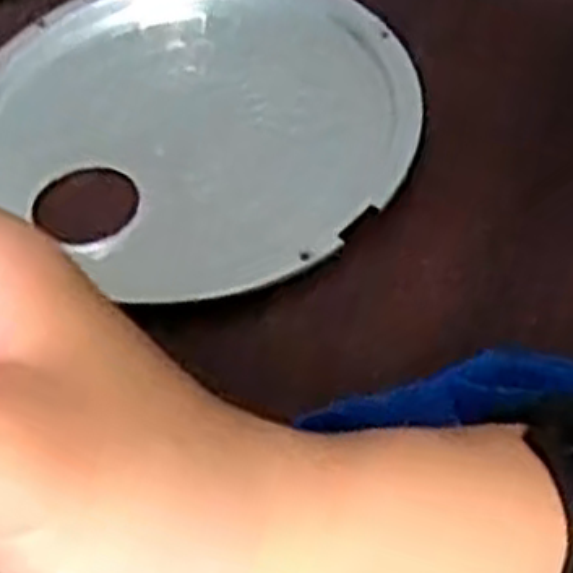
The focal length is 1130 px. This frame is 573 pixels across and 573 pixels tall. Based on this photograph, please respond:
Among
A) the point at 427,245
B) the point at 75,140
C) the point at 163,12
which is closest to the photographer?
the point at 427,245

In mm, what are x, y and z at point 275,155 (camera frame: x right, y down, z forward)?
(-4, -52, 450)

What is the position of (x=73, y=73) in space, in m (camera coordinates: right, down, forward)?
(-0.088, -0.088, 0.481)

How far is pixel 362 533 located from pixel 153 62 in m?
0.32

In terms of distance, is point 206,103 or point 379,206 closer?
point 379,206

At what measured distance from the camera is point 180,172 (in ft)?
1.48

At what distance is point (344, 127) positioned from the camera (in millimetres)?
451

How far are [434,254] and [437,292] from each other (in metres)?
0.02

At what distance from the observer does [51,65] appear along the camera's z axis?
483 mm

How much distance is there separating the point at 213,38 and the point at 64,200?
0.347ft

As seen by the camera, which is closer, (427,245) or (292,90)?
(427,245)

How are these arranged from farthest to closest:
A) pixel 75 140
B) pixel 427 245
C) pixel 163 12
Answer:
pixel 163 12, pixel 75 140, pixel 427 245

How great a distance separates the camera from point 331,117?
45.5cm

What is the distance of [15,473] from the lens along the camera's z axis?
171 mm

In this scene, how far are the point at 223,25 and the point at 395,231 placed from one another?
14.7 cm

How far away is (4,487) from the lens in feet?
0.56

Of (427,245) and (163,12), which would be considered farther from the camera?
(163,12)

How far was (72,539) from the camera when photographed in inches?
6.98

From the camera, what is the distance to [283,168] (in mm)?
445

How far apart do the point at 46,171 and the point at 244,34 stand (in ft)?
0.36

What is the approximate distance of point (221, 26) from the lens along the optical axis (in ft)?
1.65

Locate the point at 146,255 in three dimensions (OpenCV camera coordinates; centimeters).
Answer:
(-5.1, -1.1, 42.3)

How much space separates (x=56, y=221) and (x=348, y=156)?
11.5cm
